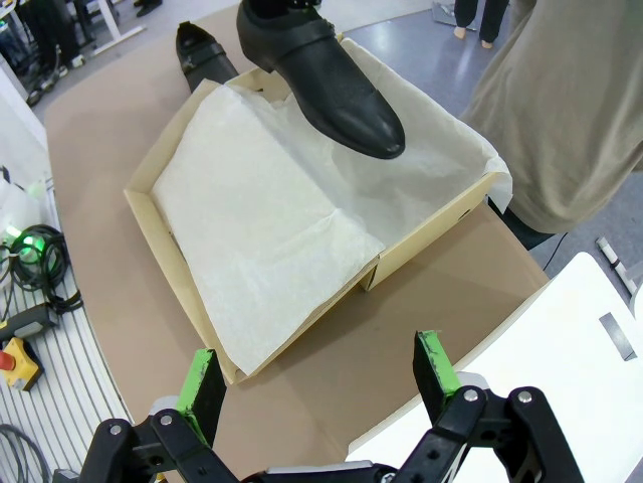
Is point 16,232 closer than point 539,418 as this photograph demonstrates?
No

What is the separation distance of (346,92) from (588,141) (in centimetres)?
40.0

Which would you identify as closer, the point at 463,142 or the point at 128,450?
the point at 128,450

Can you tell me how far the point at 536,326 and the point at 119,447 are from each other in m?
0.35

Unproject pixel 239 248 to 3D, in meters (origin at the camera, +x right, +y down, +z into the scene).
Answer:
(-0.098, -0.001, 0.425)

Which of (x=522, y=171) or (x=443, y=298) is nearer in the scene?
(x=443, y=298)

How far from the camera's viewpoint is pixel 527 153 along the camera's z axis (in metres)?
0.55

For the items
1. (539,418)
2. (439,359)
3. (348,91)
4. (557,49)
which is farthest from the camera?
(557,49)

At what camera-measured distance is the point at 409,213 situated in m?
0.51

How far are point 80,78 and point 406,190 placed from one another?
9.003ft

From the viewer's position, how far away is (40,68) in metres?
2.11

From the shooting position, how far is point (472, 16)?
207.0cm

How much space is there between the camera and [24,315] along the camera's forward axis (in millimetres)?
538

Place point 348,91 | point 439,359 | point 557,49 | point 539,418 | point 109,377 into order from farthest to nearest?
point 109,377
point 557,49
point 348,91
point 439,359
point 539,418

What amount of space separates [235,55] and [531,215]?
680 millimetres

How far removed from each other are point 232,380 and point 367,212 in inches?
11.43

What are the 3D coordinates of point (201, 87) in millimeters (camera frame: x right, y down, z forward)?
(-168, -224, 452)

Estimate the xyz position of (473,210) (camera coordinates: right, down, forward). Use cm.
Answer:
(22.9, -5.8, 51.6)

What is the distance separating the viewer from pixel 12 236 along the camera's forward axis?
576 mm

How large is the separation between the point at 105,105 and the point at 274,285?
0.58m

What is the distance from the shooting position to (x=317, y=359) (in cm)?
43.3

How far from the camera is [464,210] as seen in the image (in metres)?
0.45

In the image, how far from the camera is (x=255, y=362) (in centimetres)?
37.7
